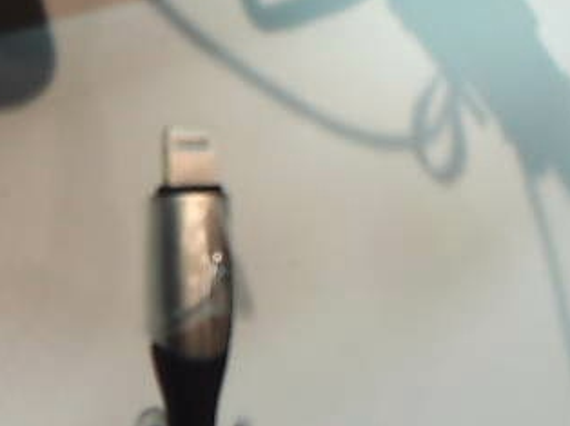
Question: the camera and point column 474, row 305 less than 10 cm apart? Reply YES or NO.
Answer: NO

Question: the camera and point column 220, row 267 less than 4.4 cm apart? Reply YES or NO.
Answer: NO

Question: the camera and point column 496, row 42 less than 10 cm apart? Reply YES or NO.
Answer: NO

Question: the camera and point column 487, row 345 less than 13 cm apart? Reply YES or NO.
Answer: NO

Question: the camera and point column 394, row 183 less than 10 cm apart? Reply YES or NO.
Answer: NO

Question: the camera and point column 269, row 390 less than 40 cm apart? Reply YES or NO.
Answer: YES

